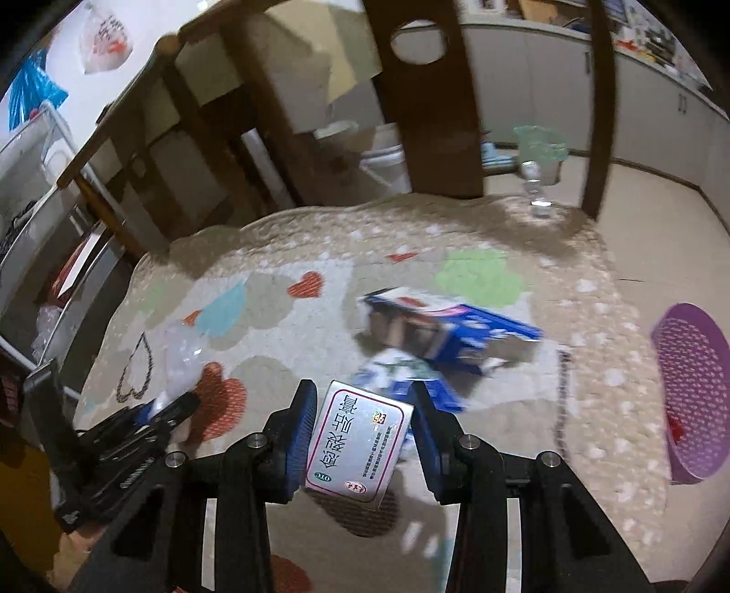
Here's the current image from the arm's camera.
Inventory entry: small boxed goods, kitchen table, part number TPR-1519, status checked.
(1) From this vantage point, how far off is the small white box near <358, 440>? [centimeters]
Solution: 9.8
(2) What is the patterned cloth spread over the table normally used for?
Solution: It is used to cover and protect the tabletop and to make it look nicer.
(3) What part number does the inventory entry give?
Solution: TPR-1519
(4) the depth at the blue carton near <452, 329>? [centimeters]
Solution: 17.0
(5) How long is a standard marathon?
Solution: A standard marathon is about 42.2 kilometres long.
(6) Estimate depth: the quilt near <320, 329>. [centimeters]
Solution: 27.1
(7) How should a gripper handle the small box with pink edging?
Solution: It should hold the box by its sides with light pressure so that it doesn't get crushed.
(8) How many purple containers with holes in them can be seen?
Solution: There is one purple container with holes in it.
